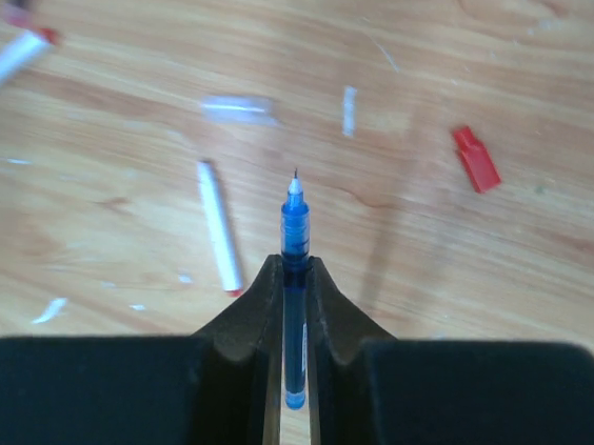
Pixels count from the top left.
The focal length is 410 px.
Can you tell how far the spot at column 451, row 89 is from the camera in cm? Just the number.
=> 20.7
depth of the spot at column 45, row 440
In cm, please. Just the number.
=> 3.0
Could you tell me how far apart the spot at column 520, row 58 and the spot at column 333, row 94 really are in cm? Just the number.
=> 9.4
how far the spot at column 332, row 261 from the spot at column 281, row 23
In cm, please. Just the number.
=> 13.5
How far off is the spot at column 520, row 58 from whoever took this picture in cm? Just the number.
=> 19.8
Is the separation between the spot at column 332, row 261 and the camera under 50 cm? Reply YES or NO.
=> YES
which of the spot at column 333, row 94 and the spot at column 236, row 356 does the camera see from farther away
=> spot at column 333, row 94
